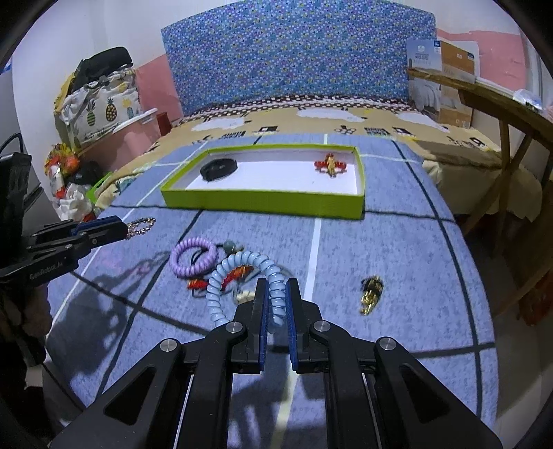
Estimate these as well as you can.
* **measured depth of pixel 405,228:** 0.21 m
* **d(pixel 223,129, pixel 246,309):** 0.95 m
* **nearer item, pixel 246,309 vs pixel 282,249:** pixel 246,309
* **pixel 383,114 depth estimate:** 0.87 m
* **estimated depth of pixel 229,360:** 0.06 m
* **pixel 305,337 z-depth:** 0.07 m
